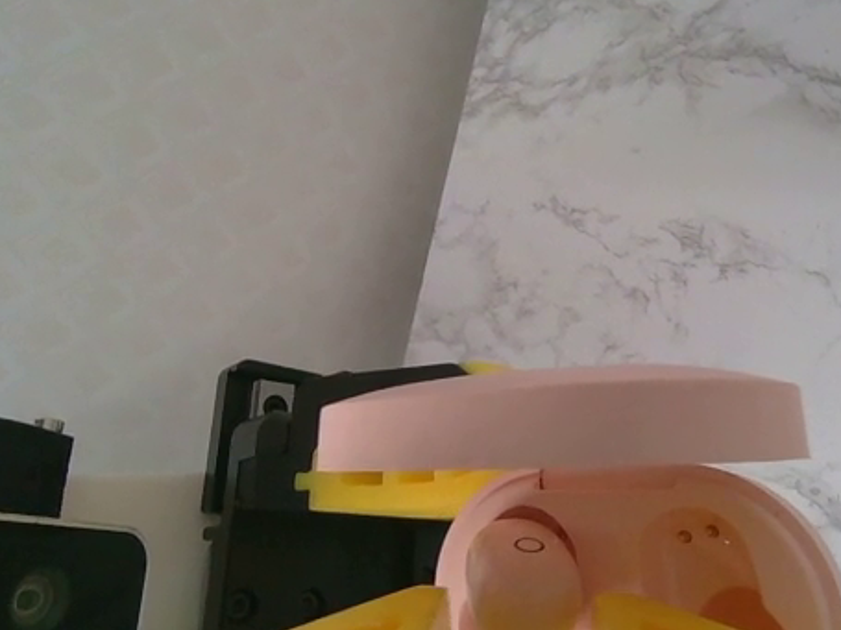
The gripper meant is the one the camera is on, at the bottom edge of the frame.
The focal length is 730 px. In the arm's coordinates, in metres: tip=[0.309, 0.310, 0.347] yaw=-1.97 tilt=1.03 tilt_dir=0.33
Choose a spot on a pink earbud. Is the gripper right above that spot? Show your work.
Pink earbud: pixel (524, 582)
Spot straight below the gripper: (528, 612)
Offset right in the picture ≈ -0.001 m
Offset up in the picture ≈ 0.004 m
Picture right, in the arm's axes = (cos(yaw), sin(yaw)) = (cos(-1.97), sin(-1.97)) = (-0.389, -0.921)
Picture up, in the arm's axes = (-sin(yaw), cos(yaw)) = (0.921, -0.389)
Move = offset right × picture right + offset up × picture up = -0.001 × (-0.389, -0.921) + 0.004 × (0.921, -0.389) = (0.004, -0.001) m
Target = tip + move = (0.309, 0.310) + (0.004, -0.001) = (0.313, 0.309) m
Length of the move = √(0.004² + (-0.001)²) = 0.004 m
Lined up (within 0.02 m)? 0.004 < 0.02, so yes
